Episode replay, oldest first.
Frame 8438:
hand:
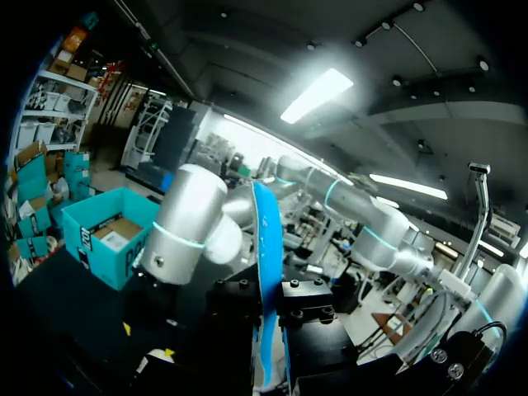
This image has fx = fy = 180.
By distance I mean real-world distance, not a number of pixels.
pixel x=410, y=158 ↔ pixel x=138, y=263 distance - 4.29 metres
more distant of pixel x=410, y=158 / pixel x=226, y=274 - Pixel x=410, y=158
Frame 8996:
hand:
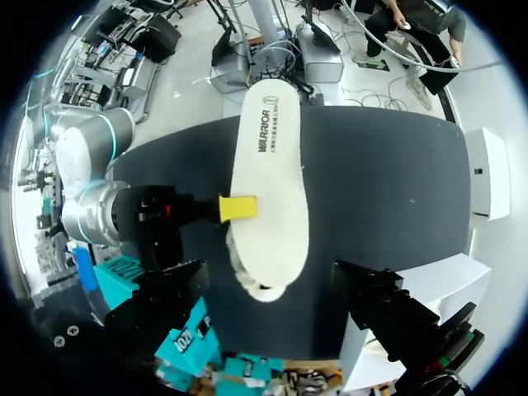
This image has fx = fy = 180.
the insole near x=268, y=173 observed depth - 0.18 metres
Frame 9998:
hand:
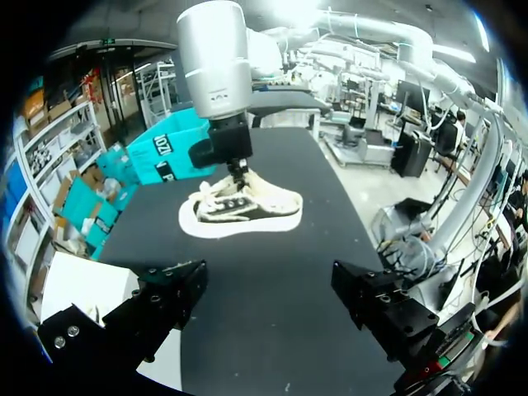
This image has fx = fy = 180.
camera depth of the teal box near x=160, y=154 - 0.44 metres
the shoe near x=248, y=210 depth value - 0.31 metres
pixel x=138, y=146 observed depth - 0.41 metres
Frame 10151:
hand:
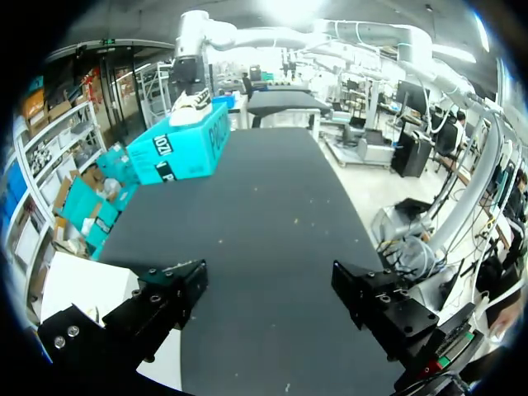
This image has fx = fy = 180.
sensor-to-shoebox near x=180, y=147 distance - 0.44 metres
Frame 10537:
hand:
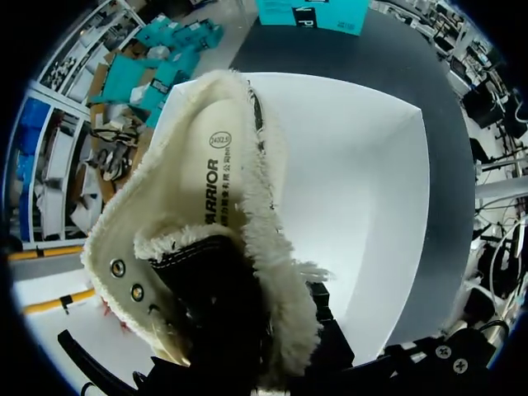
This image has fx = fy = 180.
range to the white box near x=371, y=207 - 0.25 metres
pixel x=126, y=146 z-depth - 0.97 metres
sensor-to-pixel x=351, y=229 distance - 0.25 metres
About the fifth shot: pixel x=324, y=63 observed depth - 0.28 metres
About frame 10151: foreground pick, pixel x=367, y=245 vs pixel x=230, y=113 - Pixel x=367, y=245
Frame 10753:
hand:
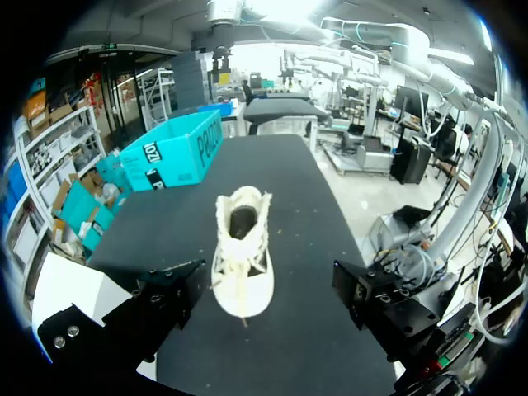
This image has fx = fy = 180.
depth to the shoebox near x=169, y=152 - 0.42 metres
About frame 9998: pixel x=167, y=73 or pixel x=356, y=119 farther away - Pixel x=167, y=73
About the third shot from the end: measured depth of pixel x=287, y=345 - 0.19 metres
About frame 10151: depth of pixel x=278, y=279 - 0.28 metres
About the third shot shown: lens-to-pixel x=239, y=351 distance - 0.19 metres
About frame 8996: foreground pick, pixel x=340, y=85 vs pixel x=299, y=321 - Pixel x=299, y=321
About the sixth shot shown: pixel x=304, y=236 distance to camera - 0.34 metres
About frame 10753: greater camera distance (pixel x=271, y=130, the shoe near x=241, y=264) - Pixel x=271, y=130
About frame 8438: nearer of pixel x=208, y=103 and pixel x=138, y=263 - Pixel x=138, y=263
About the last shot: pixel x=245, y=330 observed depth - 0.21 metres
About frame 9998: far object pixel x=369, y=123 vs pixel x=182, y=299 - Pixel x=369, y=123
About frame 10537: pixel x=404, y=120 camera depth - 0.14 metres
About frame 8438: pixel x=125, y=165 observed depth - 3.19 metres
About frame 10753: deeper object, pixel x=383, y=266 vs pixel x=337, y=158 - Pixel x=337, y=158
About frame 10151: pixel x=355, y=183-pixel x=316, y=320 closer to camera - Pixel x=316, y=320
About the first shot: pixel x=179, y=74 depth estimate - 2.77 metres
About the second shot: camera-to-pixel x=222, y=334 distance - 0.41 metres
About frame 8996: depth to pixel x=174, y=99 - 1.20 metres
